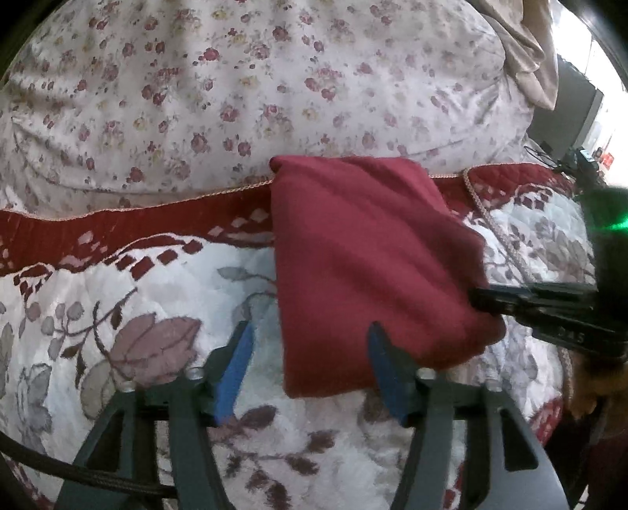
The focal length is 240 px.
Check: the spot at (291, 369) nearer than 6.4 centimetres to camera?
Nope

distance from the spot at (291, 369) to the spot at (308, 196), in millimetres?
About 143 millimetres

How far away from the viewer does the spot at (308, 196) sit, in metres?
About 0.208 metres

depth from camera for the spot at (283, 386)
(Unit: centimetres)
About 16.0 centimetres

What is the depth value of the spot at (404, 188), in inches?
About 8.6 inches

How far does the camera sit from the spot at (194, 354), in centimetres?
About 16.4 centimetres

